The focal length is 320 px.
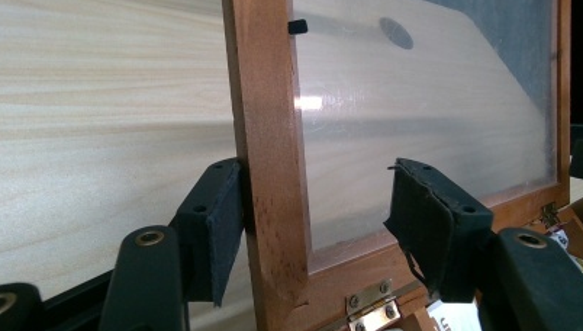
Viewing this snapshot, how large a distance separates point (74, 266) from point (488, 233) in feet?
0.468

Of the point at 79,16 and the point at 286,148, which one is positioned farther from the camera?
the point at 79,16

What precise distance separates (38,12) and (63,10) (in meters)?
0.011

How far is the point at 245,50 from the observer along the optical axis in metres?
0.089

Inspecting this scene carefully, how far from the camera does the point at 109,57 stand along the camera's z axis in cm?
17.5

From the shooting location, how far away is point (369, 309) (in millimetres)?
117

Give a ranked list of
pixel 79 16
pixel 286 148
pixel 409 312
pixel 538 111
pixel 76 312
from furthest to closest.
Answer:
pixel 538 111 → pixel 79 16 → pixel 409 312 → pixel 286 148 → pixel 76 312

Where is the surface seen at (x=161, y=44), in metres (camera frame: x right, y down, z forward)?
(-0.081, -0.075, 0.196)

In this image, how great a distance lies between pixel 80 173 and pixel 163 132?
0.043m

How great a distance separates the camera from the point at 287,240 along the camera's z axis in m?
0.090

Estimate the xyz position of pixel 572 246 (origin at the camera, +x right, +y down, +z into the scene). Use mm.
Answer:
(205, 59, 227)

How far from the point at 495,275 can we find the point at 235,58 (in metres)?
0.083

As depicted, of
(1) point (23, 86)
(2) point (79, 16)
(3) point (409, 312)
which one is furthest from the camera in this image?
(2) point (79, 16)

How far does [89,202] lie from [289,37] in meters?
0.111

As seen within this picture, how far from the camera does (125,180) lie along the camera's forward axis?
148mm

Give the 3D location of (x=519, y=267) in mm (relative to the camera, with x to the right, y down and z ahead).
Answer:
(42, 19, 57)

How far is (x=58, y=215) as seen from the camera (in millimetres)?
129

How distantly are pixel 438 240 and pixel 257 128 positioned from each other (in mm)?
55

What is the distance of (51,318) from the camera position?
5.9 centimetres

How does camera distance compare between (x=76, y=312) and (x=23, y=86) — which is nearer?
(x=76, y=312)

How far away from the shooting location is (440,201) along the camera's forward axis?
7.6 centimetres

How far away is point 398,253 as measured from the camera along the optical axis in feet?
0.397
